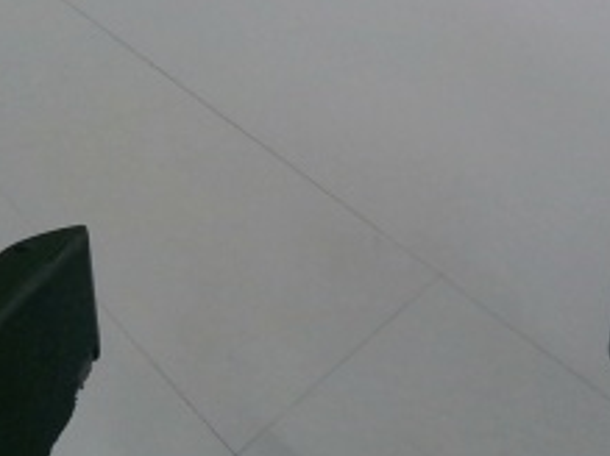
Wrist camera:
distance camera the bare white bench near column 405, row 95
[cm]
The bare white bench near column 405, row 95 is at a depth of 28.1 cm.
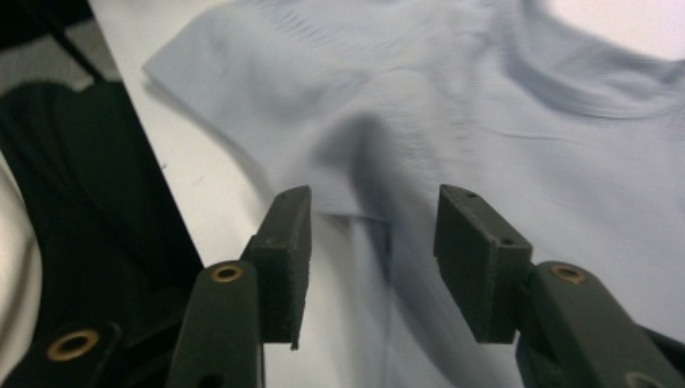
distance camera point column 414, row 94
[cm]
Point column 414, row 94 is at a depth of 20.8 cm.
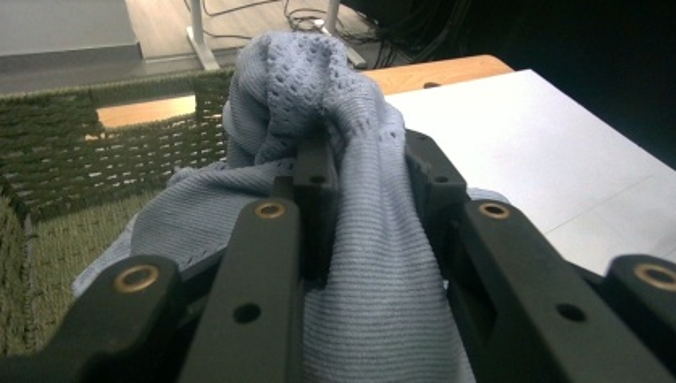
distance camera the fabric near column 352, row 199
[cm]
The fabric near column 352, row 199 is at a depth of 8.7 cm.
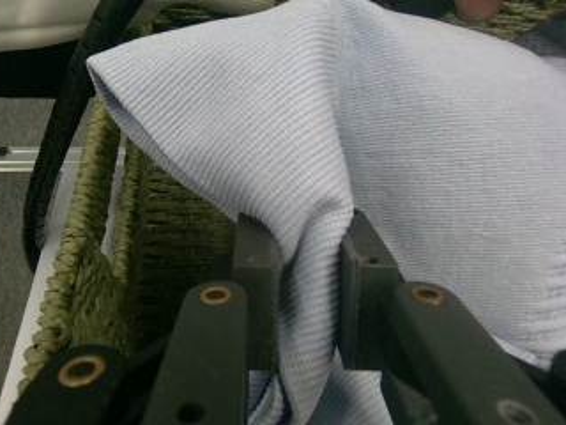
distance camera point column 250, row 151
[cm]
Point column 250, row 151 is at a depth of 8.8 cm.
